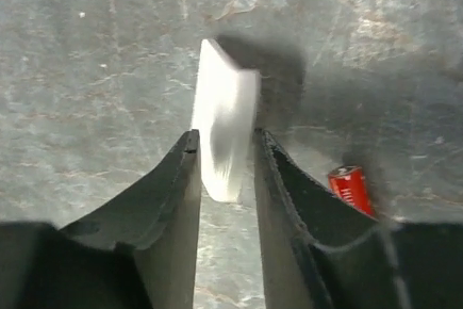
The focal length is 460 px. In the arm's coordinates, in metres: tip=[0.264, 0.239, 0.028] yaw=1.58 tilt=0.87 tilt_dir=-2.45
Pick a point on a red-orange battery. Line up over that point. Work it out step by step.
Red-orange battery: pixel (345, 179)
Going straight down, the gripper lands at: (230, 139)
Error right in the image ~ 0.035 m
Error up in the image ~ -0.009 m
Image right, in the arm's axes = (cos(yaw), sin(yaw)) = (cos(1.58), sin(1.58)) = (-0.009, 1.000)
Image up, in the arm's axes = (-sin(yaw), cos(yaw)) = (-1.000, -0.009)
Move = error right * image right + error up * image up = 0.035 * (-0.009, 1.000) + (-0.009) * (-1.000, -0.009) = (0.009, 0.035) m
New position = tip + move = (0.264, 0.239) + (0.009, 0.035) = (0.273, 0.274) m
Length of the move = sqrt(0.009**2 + 0.035**2) = 0.036 m
Lined up before moving (within 0.02 m)? 0.036 >= 0.02, so no
